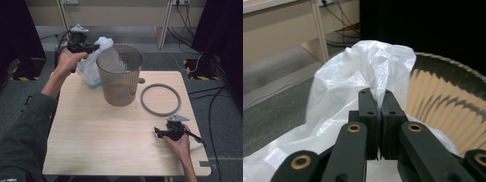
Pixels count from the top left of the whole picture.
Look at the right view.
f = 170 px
Input: Does the surface at x=339, y=142 sit beyond the 0.087m mark from the camera? (yes/no)
Output: no
Input: I need to know which of the surface at x=298, y=51 and the surface at x=304, y=96 is farther from the camera.
Output: the surface at x=298, y=51
Input: Depth to the surface at x=272, y=51, please. (in m)
Output: 1.33m
Input: how far is the surface at x=298, y=51 from the surface at x=290, y=35 in real life
(in m)
Output: 0.67m
Input: Range to the surface at x=263, y=109? (in m)
Output: 1.33m
Input: does the camera sit more than 2m from the surface at x=290, y=35
(yes/no)
Output: no
Input: For this image, determine the depth of the surface at x=411, y=42. (in m)
Output: 1.34m
